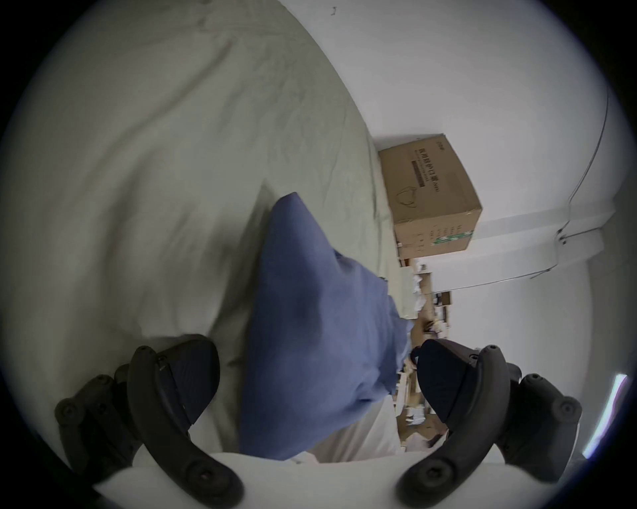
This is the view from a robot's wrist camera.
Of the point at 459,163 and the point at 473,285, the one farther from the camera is the point at 473,285.
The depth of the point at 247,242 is 118 millimetres.
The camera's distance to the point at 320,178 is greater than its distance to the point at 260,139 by 89 millimetres.
